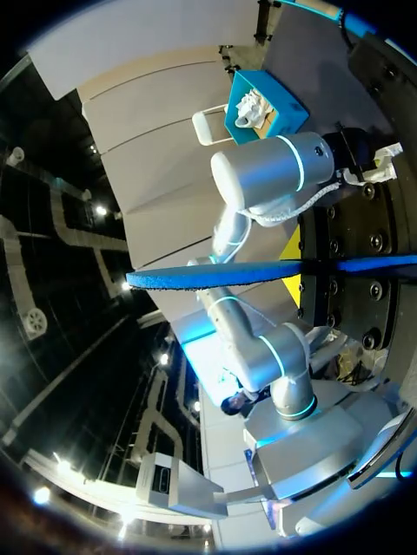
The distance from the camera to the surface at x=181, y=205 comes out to 1.83 m.
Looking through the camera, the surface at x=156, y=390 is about 3.93 m away.
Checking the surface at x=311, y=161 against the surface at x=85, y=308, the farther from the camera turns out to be the surface at x=85, y=308.
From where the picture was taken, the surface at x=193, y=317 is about 2.08 m away.
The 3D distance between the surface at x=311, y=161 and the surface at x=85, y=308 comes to 4.51 m.
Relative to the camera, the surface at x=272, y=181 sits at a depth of 0.21 m.
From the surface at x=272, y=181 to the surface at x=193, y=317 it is 2.02 m.
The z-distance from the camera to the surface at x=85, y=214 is 4.02 m.
